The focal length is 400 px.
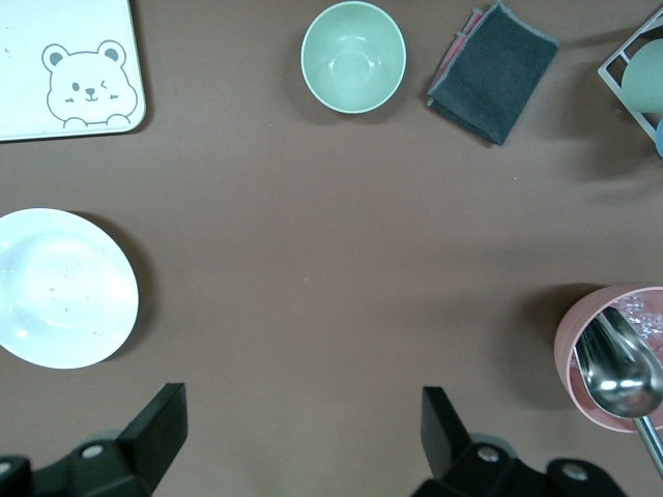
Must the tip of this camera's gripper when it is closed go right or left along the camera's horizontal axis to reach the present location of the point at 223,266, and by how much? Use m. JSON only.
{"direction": "left", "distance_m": 0.145}

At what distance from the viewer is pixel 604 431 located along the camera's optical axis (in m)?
0.618

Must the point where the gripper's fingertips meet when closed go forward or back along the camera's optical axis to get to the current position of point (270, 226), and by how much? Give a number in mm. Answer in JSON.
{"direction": "forward", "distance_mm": 387}

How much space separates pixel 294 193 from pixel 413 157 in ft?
0.544

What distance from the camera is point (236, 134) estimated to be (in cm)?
52.5

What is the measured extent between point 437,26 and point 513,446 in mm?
622

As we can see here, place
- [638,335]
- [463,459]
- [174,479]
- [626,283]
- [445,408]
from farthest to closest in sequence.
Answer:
[174,479] → [626,283] → [638,335] → [445,408] → [463,459]

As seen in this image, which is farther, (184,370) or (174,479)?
(174,479)

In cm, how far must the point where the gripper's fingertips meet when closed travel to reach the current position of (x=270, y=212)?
40.6

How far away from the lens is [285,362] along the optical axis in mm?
593

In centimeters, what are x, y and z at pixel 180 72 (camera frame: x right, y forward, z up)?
(-19.6, 50.9, 22.7)

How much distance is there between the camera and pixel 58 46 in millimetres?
498

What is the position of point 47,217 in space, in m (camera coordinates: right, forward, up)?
(-0.375, 0.519, 0.042)

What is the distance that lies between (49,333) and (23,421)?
0.167m

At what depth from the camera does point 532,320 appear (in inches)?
22.89

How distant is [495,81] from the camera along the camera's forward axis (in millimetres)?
494

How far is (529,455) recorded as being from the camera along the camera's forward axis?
0.627 m

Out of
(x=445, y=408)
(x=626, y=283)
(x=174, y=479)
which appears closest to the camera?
(x=445, y=408)

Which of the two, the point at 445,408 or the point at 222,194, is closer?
the point at 445,408

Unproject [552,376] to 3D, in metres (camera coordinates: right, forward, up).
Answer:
(0.330, 0.600, -0.191)

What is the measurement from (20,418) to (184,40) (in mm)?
610

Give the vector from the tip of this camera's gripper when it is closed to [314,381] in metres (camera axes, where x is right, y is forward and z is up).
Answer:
(-0.019, 0.436, -0.137)

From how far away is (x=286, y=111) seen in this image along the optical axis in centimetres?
52.0

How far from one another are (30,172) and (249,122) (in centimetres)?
30.3

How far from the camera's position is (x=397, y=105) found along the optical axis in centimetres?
51.9

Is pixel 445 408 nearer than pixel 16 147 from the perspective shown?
Yes

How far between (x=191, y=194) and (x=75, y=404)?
377 millimetres
